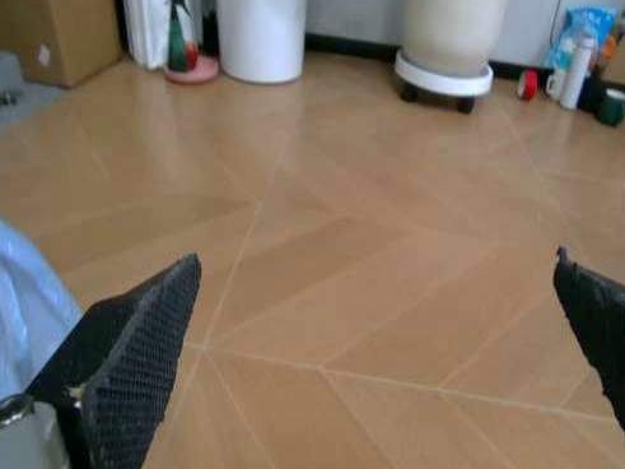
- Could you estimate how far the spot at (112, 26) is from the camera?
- Looks like 1.604 m.
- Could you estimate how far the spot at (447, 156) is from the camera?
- Looks like 1.288 m.
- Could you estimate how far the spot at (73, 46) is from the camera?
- Looks like 1.426 m.
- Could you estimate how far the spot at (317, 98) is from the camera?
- Looks like 1.553 m.
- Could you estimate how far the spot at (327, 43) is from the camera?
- Looks like 2.005 m.
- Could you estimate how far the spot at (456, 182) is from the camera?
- Looks like 1.163 m.
